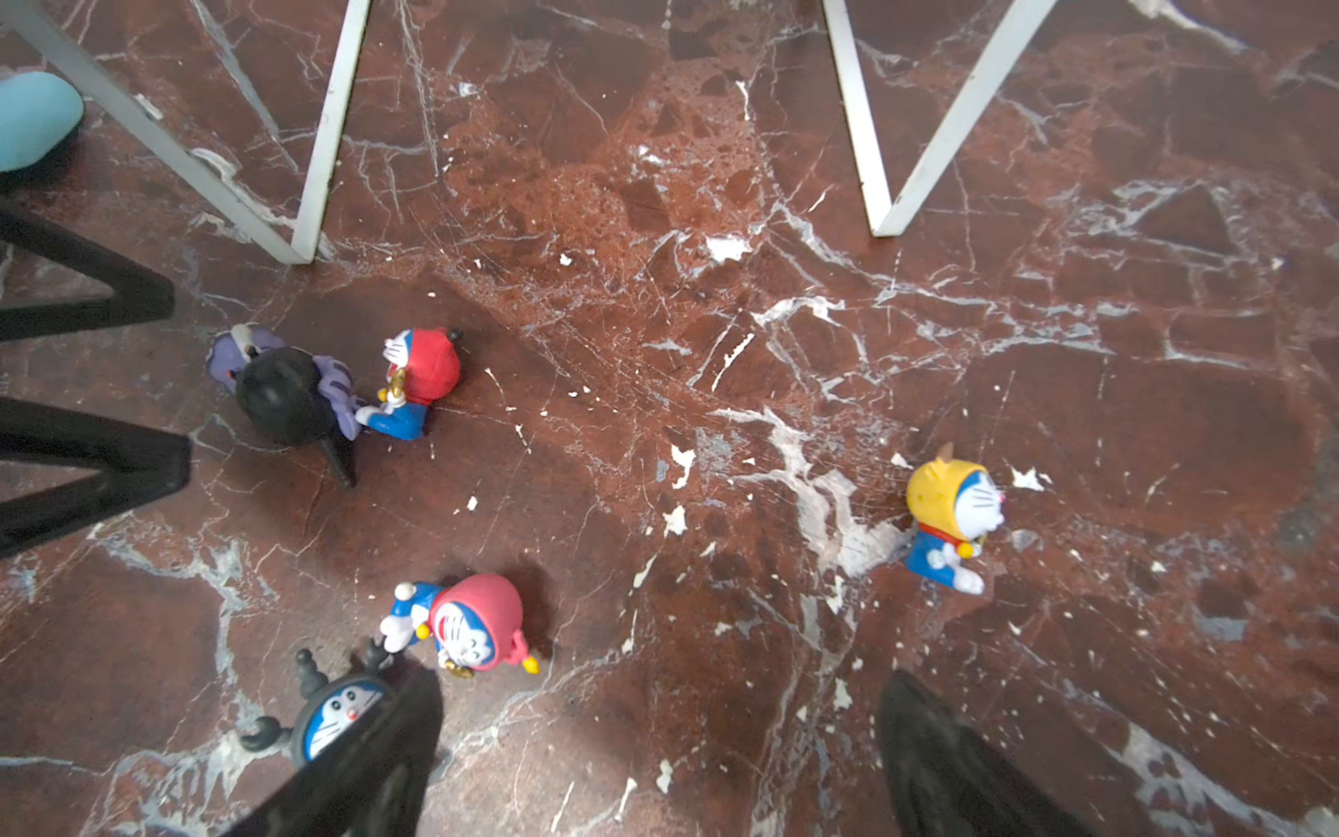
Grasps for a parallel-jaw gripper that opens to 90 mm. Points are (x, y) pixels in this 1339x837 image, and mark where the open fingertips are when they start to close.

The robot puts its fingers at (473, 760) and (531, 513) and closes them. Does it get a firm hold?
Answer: Yes

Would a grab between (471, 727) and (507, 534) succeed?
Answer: Yes

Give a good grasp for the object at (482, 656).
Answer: [[467, 710], [474, 547]]

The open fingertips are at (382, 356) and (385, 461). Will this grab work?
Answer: Yes

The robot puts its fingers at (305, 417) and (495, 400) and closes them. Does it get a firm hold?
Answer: No

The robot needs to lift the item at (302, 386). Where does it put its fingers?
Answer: [[375, 348], [377, 474]]

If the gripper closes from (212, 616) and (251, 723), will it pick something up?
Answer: No

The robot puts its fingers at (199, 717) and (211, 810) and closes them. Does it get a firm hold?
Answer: No

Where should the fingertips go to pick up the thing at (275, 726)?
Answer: [[252, 691], [280, 781]]

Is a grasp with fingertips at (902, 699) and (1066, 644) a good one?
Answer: No

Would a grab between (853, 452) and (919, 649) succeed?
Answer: No

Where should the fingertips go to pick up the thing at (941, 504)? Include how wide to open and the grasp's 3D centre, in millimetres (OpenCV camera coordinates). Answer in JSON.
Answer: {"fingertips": [[874, 519], [1007, 526]], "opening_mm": 50, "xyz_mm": [110, 36, 179]}

